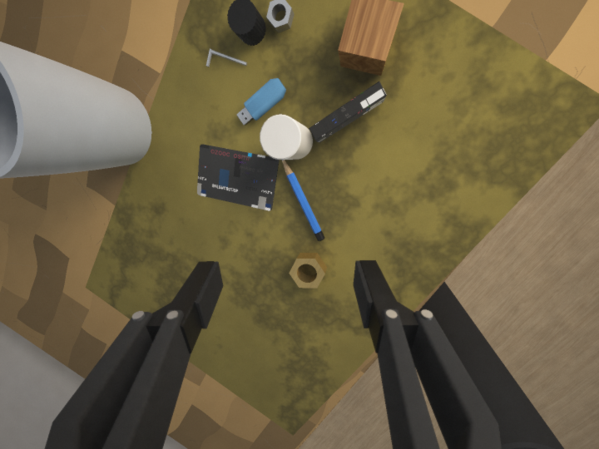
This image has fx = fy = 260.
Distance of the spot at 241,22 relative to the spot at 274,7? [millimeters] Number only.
31
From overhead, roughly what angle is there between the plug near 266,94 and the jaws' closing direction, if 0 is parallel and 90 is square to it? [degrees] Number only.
34
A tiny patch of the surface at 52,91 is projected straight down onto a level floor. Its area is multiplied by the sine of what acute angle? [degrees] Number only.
1
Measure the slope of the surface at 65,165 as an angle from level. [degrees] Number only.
87
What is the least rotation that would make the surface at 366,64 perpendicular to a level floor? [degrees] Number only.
0
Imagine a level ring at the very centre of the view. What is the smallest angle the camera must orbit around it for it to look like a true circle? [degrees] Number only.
19
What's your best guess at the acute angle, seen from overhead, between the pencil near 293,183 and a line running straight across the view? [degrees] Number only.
64
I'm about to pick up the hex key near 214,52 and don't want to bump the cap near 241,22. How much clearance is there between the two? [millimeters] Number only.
14
